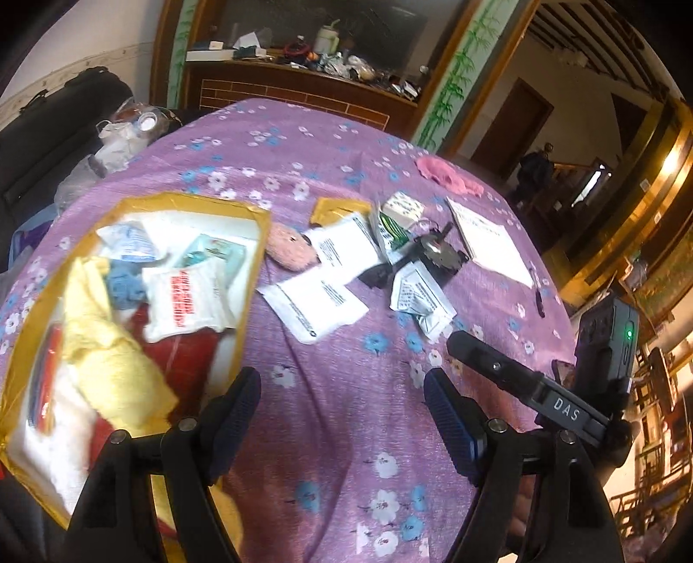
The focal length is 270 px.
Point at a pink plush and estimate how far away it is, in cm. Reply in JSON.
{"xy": [289, 250], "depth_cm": 24.3}
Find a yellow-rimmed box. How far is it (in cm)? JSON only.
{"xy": [256, 260], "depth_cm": 20.6}
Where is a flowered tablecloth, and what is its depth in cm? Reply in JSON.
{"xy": [347, 433], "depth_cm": 18.7}
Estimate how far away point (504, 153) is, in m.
3.432
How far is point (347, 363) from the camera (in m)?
0.225
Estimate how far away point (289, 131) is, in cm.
49.4
